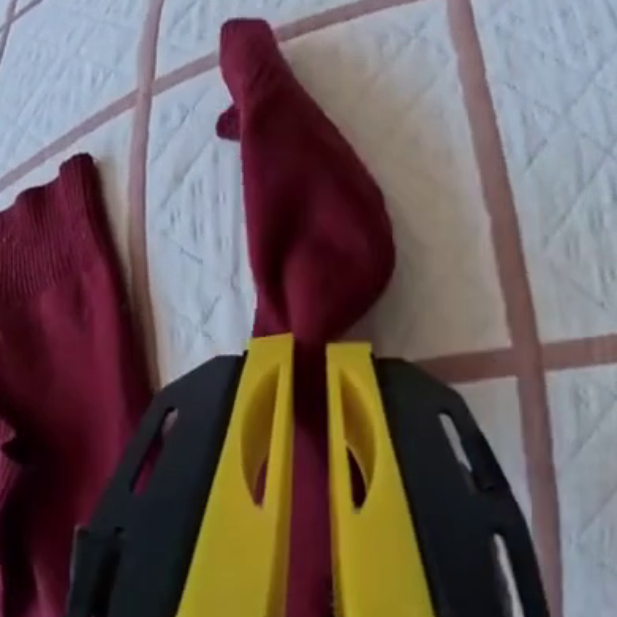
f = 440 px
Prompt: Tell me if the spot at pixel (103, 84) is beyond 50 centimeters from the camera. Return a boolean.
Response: False

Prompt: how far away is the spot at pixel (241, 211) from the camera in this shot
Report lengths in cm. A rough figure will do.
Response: 20 centimeters

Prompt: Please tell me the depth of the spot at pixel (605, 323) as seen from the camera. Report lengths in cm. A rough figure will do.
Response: 15 centimeters

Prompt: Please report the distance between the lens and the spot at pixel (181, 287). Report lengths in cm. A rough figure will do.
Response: 20 centimeters

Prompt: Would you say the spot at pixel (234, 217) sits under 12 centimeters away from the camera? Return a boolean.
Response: False

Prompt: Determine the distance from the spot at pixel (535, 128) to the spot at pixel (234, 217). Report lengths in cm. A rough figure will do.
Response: 13 centimeters

